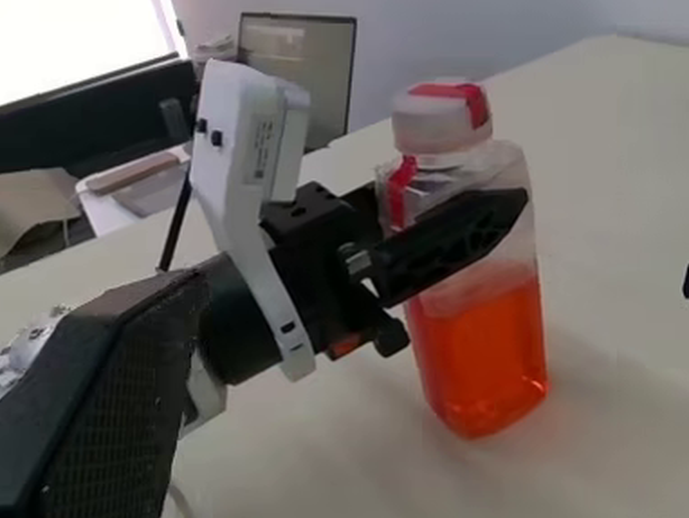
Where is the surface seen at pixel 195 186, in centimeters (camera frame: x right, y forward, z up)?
(-5.3, 25.6, 2.6)

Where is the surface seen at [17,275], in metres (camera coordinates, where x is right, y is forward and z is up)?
(-0.290, 0.642, -0.014)

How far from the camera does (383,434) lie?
1.140ft

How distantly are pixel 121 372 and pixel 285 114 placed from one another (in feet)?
0.524

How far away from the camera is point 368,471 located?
0.329 metres

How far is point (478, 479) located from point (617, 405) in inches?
2.95

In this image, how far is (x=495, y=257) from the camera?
28.6 centimetres

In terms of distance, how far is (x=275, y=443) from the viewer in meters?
0.360

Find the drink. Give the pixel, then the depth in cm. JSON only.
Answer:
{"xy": [480, 349], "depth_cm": 30.8}

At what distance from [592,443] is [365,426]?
0.355ft

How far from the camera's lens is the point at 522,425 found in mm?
330

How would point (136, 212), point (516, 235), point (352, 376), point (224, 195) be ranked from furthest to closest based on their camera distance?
1. point (136, 212)
2. point (352, 376)
3. point (516, 235)
4. point (224, 195)

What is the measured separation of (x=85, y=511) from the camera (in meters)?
0.067

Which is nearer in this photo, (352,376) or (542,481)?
(542,481)

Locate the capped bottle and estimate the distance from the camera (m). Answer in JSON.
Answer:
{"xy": [471, 275], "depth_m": 0.288}

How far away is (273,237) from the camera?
0.842ft

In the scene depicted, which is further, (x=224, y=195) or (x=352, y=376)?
(x=352, y=376)

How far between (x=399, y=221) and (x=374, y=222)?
1.0 cm

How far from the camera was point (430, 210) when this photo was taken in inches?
10.59
